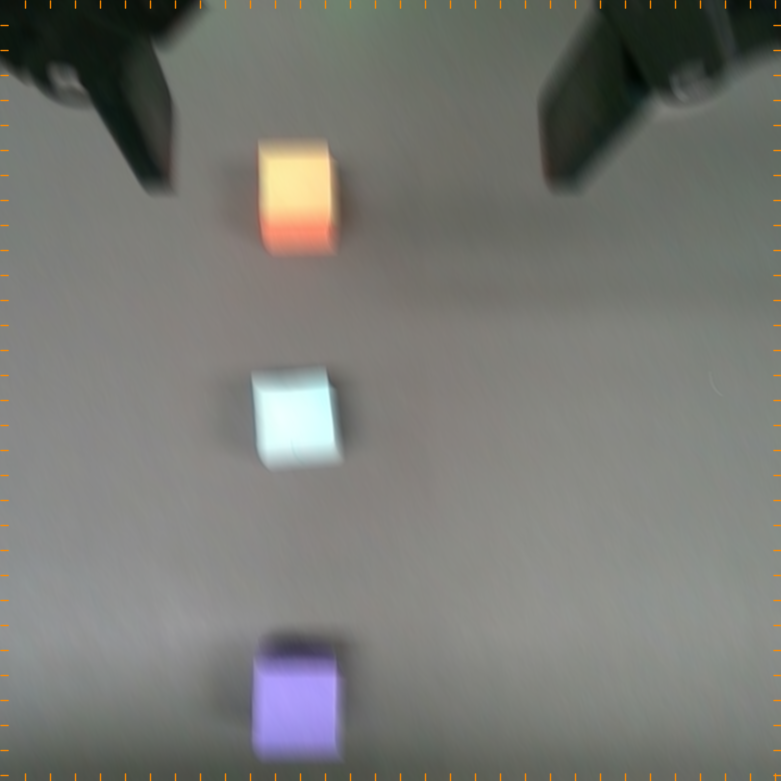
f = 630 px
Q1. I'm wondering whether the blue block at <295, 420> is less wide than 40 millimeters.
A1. no

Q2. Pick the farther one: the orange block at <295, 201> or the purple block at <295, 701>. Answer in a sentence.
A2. Of the two, the orange block at <295, 201> and the purple block at <295, 701>, the farther is the orange block.

